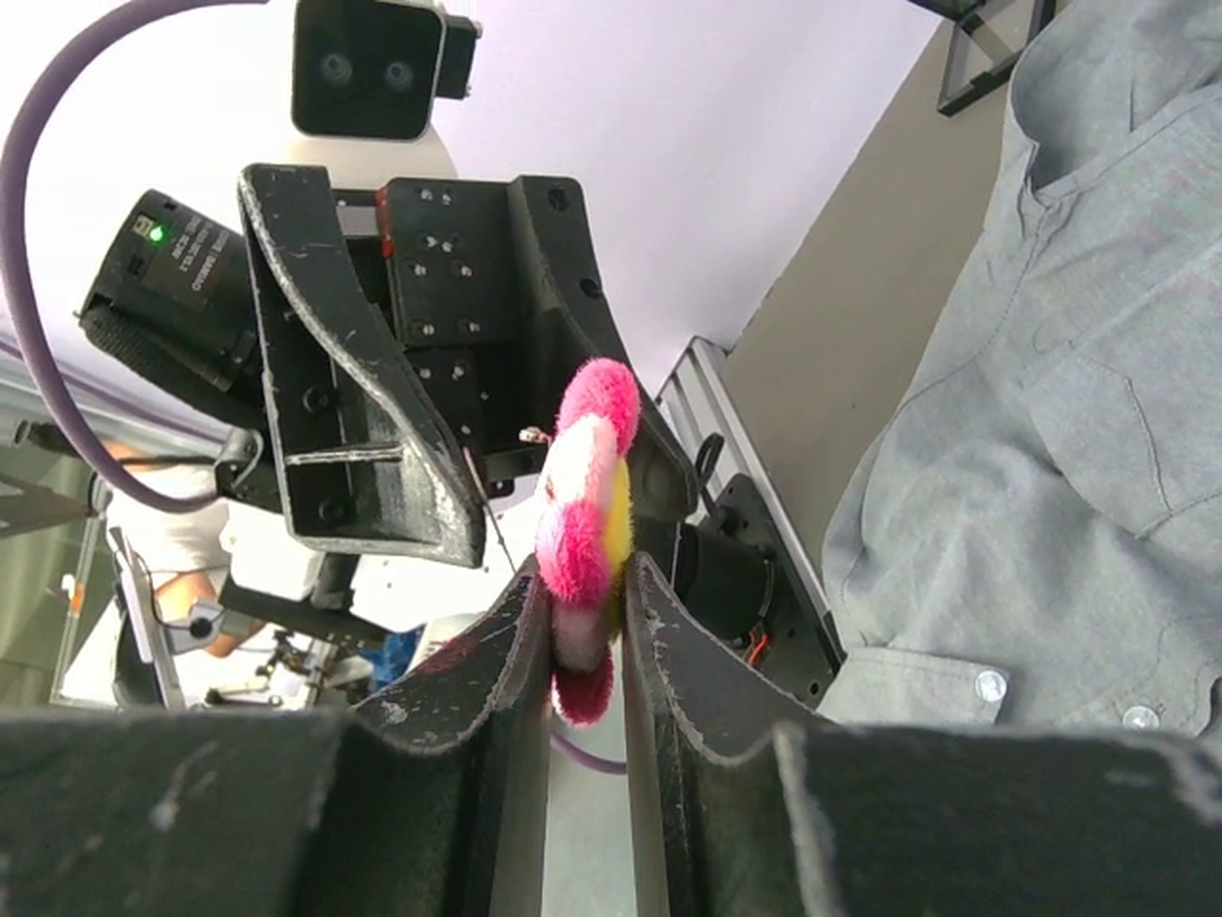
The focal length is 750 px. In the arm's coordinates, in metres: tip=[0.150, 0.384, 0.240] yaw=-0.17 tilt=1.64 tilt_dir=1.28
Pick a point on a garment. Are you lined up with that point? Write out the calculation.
Garment: at (1024, 543)
Going straight down, the gripper lands at: (1221, 794)
Error right in the image ≈ -0.012 m
Error up in the image ≈ 0.106 m
Image right, in the arm's axes = (cos(yaw), sin(yaw)) = (cos(-0.17), sin(-0.17)) = (0.986, -0.169)
Image up, in the arm's axes = (-sin(yaw), cos(yaw)) = (0.169, 0.986)
Move = error right × image right + error up × image up = -0.012 × (0.986, -0.169) + 0.106 × (0.169, 0.986) = (0.006, 0.107) m
Goal = tip + move = (0.150, 0.384) + (0.006, 0.107) = (0.156, 0.491) m
Length of the move = √(0.006² + 0.107²) = 0.107 m
Lined up (within 0.02 m)? 0.107 ≥ 0.02, so no
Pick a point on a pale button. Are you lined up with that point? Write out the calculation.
Pale button: at (990, 682)
Going straight down, the gripper lands at: (1221, 794)
Error right in the image ≈ -0.051 m
Error up in the image ≈ 0.063 m
Image right, in the arm's axes = (cos(yaw), sin(yaw)) = (cos(-0.17), sin(-0.17)) = (0.986, -0.169)
Image up, in the arm's axes = (-sin(yaw), cos(yaw)) = (0.169, 0.986)
Move = error right × image right + error up × image up = -0.051 × (0.986, -0.169) + 0.063 × (0.169, 0.986) = (-0.040, 0.071) m
Goal = tip + move = (0.150, 0.384) + (-0.040, 0.071) = (0.110, 0.455) m
Length of the move = √((-0.040)² + 0.071²) = 0.081 m
Lined up (within 0.02 m)? 0.081 ≥ 0.02, so no
